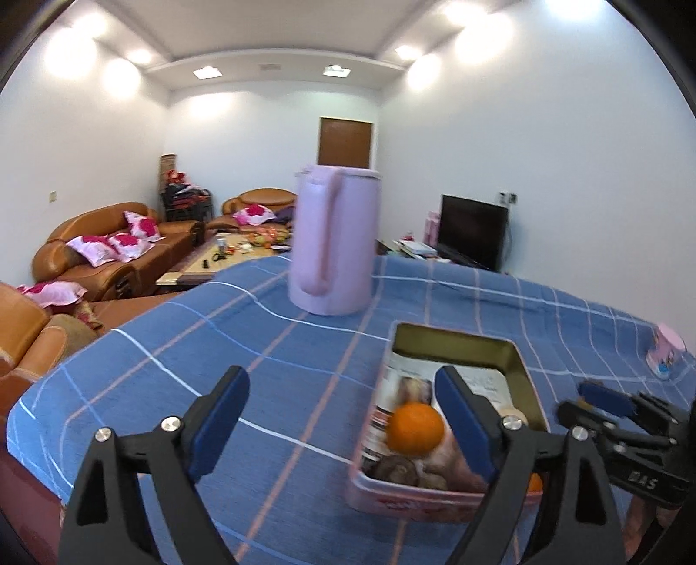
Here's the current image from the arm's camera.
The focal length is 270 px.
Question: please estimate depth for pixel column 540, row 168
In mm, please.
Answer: 1143 millimetres

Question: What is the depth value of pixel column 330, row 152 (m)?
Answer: 3.795 metres

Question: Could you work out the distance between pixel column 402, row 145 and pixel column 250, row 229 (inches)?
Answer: 86.1 inches

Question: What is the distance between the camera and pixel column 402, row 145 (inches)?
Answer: 118.1 inches

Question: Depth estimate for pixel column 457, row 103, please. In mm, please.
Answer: 1776 millimetres

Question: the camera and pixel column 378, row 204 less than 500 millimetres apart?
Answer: Yes

